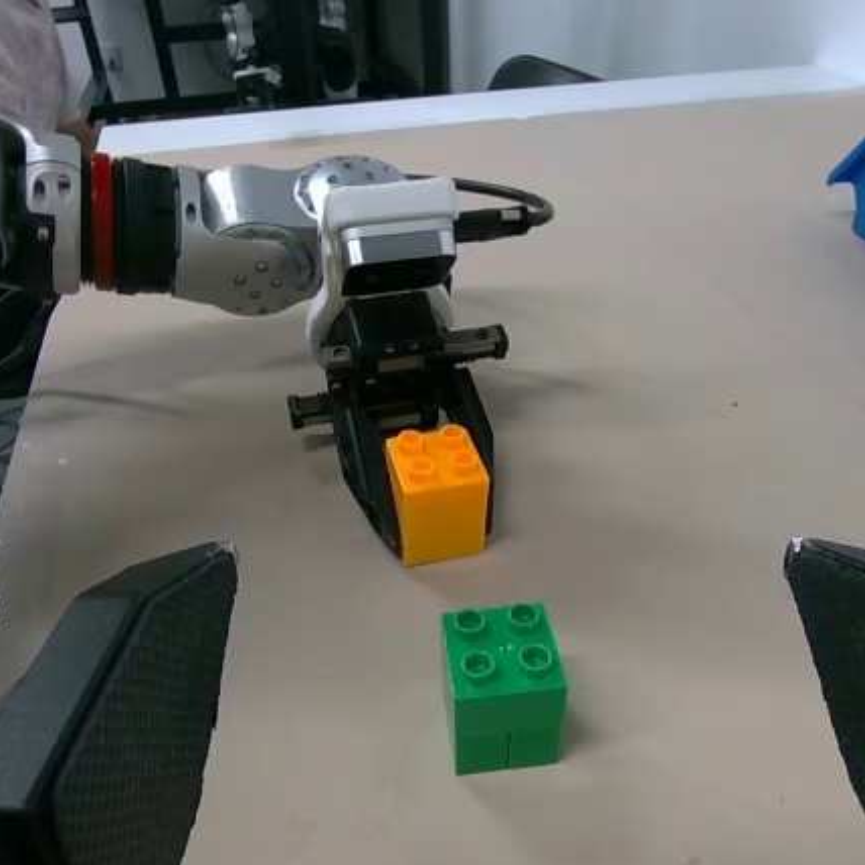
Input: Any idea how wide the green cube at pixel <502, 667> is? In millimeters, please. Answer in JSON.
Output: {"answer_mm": 32}
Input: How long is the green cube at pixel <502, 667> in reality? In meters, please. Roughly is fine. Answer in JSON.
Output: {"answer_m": 0.05}
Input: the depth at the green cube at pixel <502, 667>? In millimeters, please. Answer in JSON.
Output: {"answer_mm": 218}
